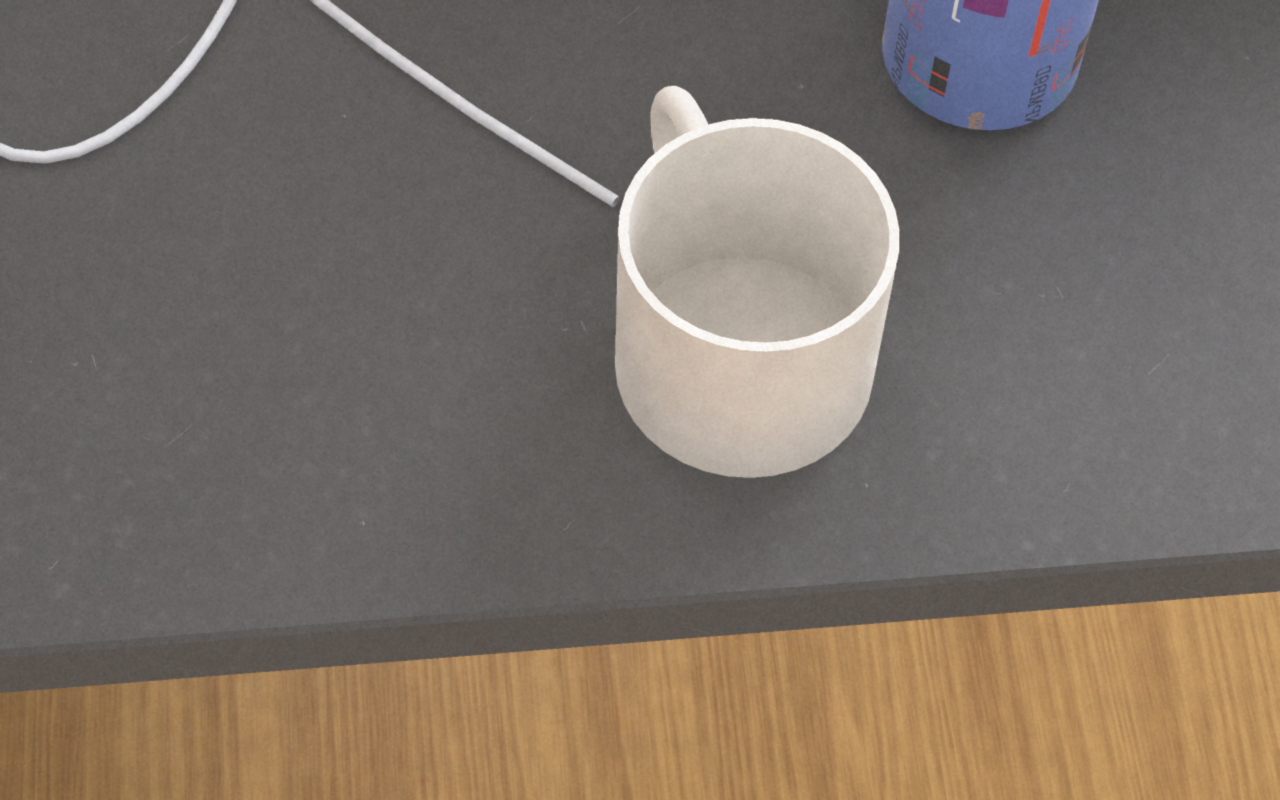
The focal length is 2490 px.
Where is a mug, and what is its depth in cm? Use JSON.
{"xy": [750, 274], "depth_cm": 84.6}
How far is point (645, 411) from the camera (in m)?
0.805
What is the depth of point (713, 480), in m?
0.810
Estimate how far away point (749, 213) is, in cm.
82.7
